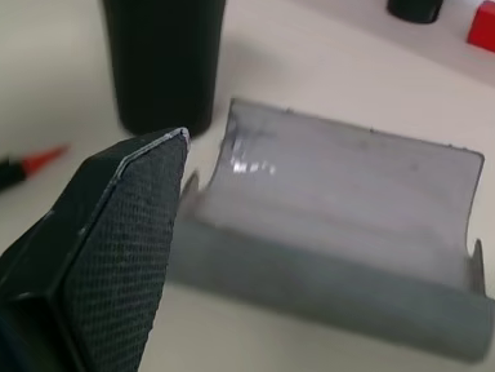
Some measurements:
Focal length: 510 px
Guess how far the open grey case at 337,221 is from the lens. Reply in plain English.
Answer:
The estimated depth of the open grey case at 337,221 from the camera is 27.1 cm.
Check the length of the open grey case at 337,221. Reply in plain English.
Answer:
The maximum extent of the open grey case at 337,221 is roughly 15.9 cm.
